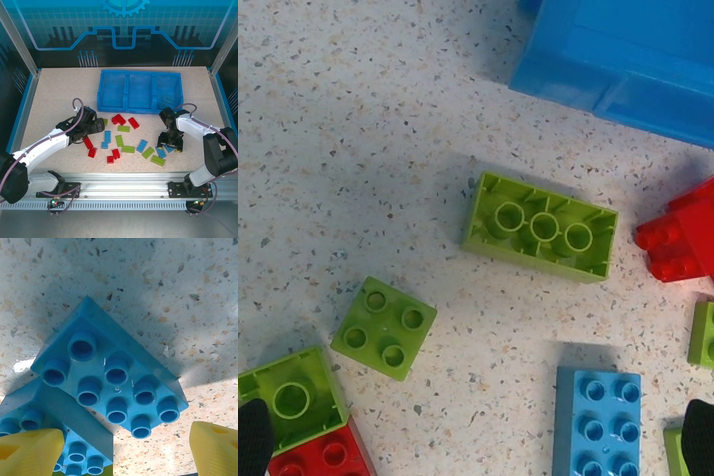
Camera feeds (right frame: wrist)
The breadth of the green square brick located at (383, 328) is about 31 millimetres.
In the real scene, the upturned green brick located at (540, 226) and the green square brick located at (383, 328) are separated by 82 millimetres, point to point.
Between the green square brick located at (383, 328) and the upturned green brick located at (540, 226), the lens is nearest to the green square brick.
